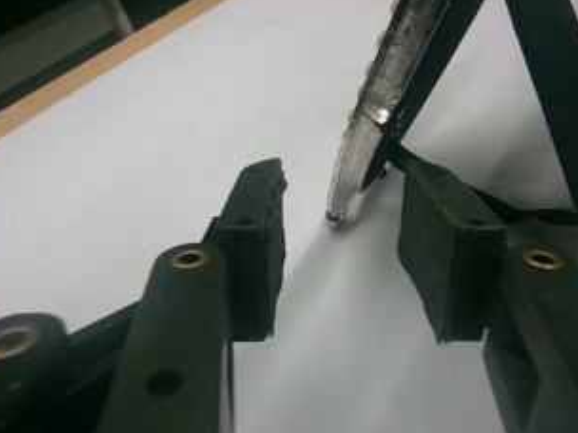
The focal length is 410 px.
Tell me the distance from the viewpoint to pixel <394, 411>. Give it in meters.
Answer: 0.138 meters
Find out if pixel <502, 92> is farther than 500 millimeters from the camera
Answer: No
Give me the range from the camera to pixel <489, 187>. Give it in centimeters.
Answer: 19.6 centimeters
